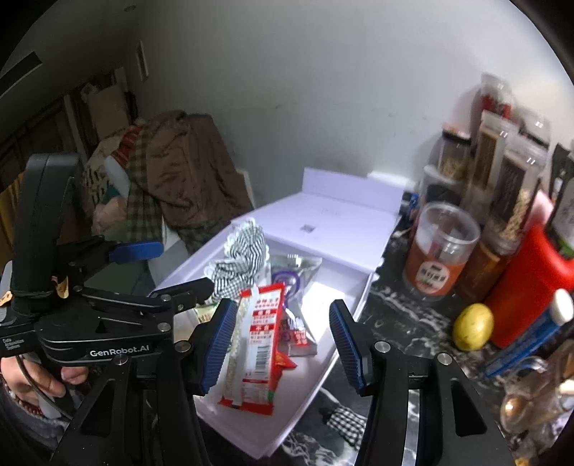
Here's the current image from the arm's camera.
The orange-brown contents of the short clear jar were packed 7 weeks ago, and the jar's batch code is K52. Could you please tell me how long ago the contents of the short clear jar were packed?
7 weeks ago
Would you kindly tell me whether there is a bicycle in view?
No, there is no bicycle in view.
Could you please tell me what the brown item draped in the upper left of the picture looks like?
It looks like a brown jacket or piece of brown cloth.
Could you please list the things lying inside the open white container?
A red and white packet, a clear-looking packet, a grey-white patterned item
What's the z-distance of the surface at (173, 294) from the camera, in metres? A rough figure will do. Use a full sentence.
The distance between the lens and the surface at (173, 294) is 0.13 m.
